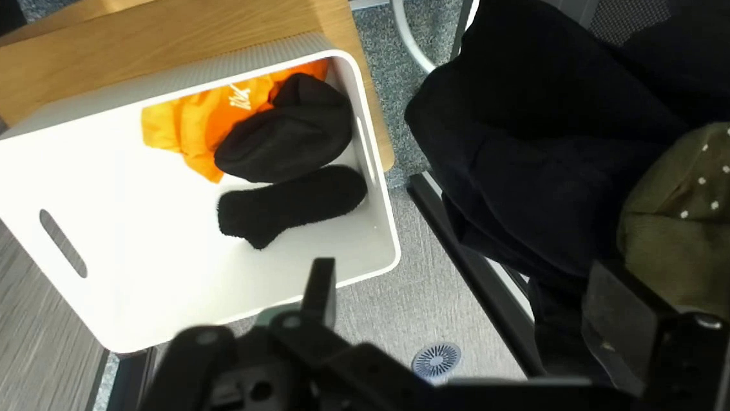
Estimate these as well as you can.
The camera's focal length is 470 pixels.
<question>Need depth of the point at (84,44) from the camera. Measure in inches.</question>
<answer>22.1 inches</answer>
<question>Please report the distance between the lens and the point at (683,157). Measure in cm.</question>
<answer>25.1 centimeters</answer>
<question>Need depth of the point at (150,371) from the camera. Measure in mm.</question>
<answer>1561 millimeters</answer>
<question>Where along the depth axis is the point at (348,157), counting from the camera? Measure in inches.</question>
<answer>26.6 inches</answer>
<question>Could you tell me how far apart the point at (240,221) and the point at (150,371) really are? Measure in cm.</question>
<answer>114.8 centimeters</answer>
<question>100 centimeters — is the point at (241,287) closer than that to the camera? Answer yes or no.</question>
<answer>yes</answer>
